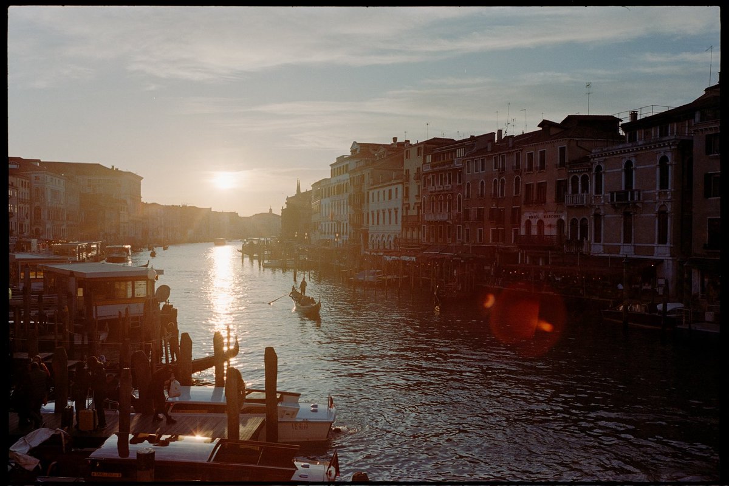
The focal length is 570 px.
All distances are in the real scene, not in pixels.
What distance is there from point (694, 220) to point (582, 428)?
22938 mm

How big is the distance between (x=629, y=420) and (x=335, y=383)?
10395 millimetres

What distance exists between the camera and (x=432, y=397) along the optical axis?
20.4 m

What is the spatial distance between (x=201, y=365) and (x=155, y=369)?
7.88ft

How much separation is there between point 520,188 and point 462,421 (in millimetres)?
37037

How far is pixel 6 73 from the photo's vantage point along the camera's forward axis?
8.59 feet

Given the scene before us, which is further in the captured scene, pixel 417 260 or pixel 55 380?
pixel 417 260

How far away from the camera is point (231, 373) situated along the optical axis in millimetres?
13805

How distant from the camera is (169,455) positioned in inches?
436

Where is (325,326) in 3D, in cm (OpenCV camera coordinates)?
(-240, 520, 3544)

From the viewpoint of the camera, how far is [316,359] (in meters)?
26.4

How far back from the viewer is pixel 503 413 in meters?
18.6

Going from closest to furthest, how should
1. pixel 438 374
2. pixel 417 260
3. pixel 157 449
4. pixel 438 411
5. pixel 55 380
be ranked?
pixel 157 449 < pixel 55 380 < pixel 438 411 < pixel 438 374 < pixel 417 260

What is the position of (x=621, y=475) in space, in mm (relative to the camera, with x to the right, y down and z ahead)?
(6409, 5802, 14219)

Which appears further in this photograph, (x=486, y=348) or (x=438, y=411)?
(x=486, y=348)

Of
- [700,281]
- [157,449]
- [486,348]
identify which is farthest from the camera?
[700,281]

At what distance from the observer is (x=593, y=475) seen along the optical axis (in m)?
14.2

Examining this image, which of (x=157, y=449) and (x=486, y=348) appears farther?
(x=486, y=348)

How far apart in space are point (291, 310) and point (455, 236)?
23823mm

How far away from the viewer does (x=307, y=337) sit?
31.9 metres

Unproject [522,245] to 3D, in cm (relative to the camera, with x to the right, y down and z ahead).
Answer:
(1365, 18, 4912)

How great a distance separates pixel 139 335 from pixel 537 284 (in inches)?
1208

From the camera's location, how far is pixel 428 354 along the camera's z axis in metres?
27.0
